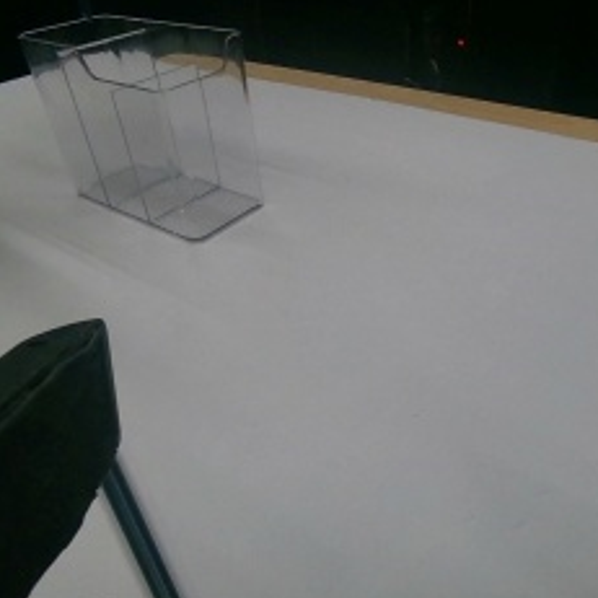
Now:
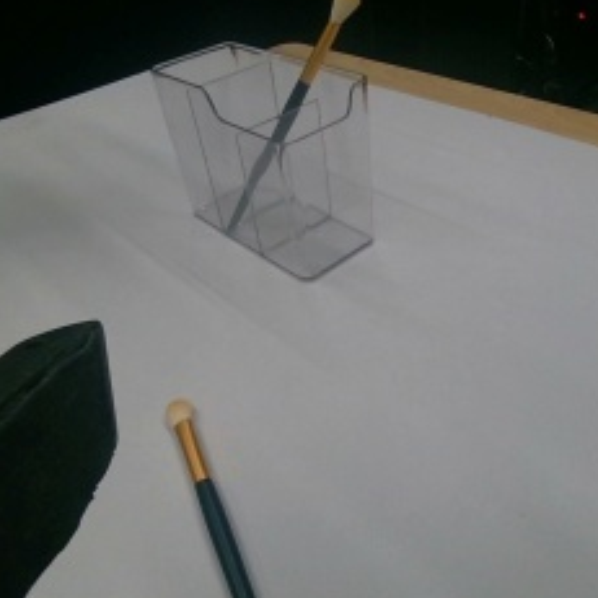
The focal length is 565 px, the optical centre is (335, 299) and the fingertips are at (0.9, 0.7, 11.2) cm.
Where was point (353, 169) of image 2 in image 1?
[237, 136]
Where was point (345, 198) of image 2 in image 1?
[233, 171]
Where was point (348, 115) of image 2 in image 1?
[225, 67]
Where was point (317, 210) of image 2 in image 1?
[204, 182]
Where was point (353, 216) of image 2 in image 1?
[241, 185]
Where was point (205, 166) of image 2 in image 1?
[87, 145]
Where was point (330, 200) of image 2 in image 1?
[218, 174]
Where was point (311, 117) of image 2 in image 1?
[190, 77]
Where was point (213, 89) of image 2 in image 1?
[86, 52]
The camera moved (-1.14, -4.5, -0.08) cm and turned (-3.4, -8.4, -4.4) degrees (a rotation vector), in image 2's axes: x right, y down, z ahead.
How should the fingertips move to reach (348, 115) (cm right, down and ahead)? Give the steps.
In image 1: (225, 67)
Lens distortion: small
With the camera's turn undone = (225, 67) rotated by (3.4, 8.4, 4.4) degrees = (327, 26)
Shift in y = 26 - 115 = -89 px
Pixels from centre = 26 - 299 = -273 px
Depth = (focal length * move down - pixels from centre * move ahead) / shift = (565 * (-4.5) - (-273) * (-0.08)) / (-89) = (-2542.5 - 21.84) / (-89) = -2564.34 / (-89) = 28.8 cm
Right of the camera = (x - centre x) * depth / focal length = (348 - 335) * 28.8 / 565 = 0.7 cm
Down from the camera = (y - centre y) * depth / focal length = (115 - 299) * 28.8 / 565 = -9.4 cm
Offset = (right, down, depth) - fingertips = (0.7, -9.4, 28.8) - (0.9, 0.7, 11.2) = (-0.2, -10.1, 17.6) cm
Between the fingers? no
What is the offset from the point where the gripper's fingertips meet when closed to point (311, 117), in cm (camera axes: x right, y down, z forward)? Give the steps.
In image 1: (190, 77)
Lens distortion: small
With the camera's turn undone = (190, 77) rotated by (3.4, 8.4, 4.4) degrees = (292, 36)
Shift in y = 36 - 117 = -81 px
Pixels from centre = 36 - 299 = -263 px
Depth = (focal length * move down - pixels from centre * move ahead) / shift = (565 * (-4.5) - (-263) * (-0.08)) / (-81) = (-2542.5 - 21.04) / (-81) = -2563.54 / (-81) = 31.6 cm
Right of the camera = (x - centre x) * depth / focal length = (311 - 335) * 31.6 / 565 = -1.3 cm
Down from the camera = (y - centre y) * depth / focal length = (117 - 299) * 31.6 / 565 = -10.2 cm
Offset = (right, down, depth) - fingertips = (-1.3, -10.2, 31.6) - (0.9, 0.7, 11.2) = (-2.2, -10.9, 20.4) cm
Between the fingers? no
